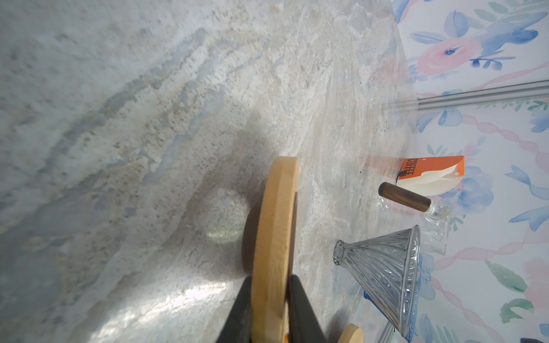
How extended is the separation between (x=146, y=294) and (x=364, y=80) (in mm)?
338

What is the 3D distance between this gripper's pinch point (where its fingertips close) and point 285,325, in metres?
0.021

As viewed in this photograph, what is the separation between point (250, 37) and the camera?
128 millimetres

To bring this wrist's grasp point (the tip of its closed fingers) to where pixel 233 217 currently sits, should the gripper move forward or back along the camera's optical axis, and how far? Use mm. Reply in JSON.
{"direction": "forward", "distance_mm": 36}

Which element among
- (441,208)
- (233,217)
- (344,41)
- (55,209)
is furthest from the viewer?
(441,208)

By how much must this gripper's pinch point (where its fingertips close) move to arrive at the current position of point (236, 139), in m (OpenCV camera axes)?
(-0.021, -0.073, 0.033)

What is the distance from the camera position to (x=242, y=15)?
12.3 centimetres

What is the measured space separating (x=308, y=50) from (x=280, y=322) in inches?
7.67

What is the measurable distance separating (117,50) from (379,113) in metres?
0.390

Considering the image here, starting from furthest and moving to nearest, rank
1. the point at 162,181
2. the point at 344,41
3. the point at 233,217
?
the point at 344,41 → the point at 233,217 → the point at 162,181

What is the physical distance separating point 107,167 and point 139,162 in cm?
1.1

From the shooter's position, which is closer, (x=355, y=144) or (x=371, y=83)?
(x=355, y=144)

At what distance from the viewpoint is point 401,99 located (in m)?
0.488

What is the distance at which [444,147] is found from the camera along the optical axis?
0.682 meters

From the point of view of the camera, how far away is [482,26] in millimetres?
405

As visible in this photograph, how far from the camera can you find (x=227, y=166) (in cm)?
12.3

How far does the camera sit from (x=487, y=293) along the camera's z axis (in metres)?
0.579

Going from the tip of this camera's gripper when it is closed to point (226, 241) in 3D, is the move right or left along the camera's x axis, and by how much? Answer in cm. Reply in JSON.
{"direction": "left", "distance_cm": 2.8}

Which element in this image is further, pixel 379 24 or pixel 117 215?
pixel 379 24

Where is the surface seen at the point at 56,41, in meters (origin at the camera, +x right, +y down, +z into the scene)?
(-0.075, -0.044, 0.067)

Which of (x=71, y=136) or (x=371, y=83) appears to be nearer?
(x=71, y=136)

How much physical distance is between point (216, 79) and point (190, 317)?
132 millimetres

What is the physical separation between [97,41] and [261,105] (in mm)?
89

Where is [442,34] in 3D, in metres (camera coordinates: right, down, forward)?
(0.389, -0.298, 0.434)

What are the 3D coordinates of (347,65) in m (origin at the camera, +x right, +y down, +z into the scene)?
(0.097, -0.129, 0.241)

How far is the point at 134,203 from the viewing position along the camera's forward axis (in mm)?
88

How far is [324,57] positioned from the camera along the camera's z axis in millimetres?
198
